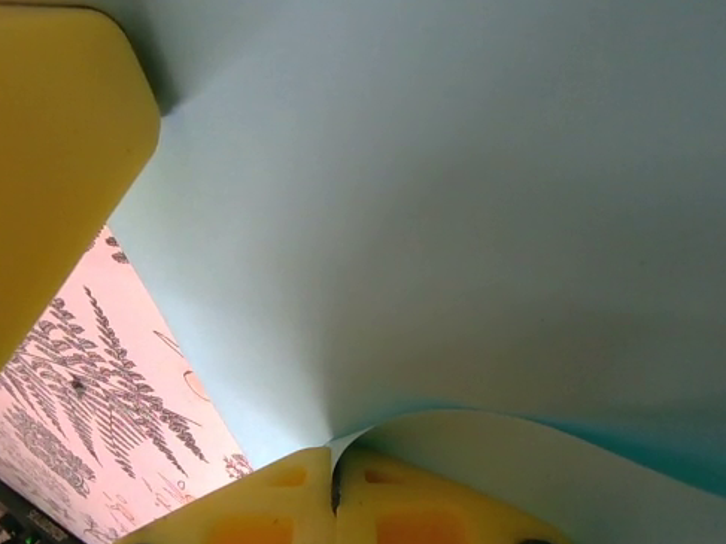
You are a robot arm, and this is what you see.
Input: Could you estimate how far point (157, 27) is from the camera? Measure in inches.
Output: About 2.4 inches.
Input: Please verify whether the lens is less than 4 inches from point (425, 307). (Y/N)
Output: Y.
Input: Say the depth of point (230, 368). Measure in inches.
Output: About 3.9 inches.
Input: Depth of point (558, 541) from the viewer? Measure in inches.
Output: About 2.6 inches.
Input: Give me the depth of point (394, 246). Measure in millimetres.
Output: About 62 millimetres.
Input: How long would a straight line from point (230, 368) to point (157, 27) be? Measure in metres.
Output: About 0.058 metres.
